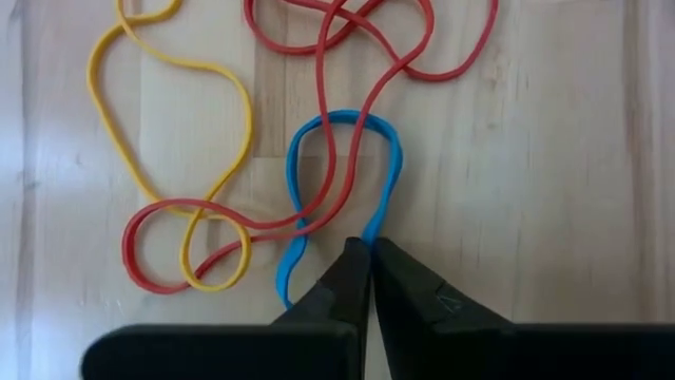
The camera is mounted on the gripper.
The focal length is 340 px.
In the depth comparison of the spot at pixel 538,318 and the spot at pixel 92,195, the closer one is the spot at pixel 538,318.
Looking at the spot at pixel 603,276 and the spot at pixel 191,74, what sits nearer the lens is the spot at pixel 603,276.
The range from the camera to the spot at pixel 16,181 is 12.9 centimeters.
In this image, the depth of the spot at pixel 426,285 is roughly 7.3 centimeters.
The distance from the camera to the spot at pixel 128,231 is 11.9 centimeters.
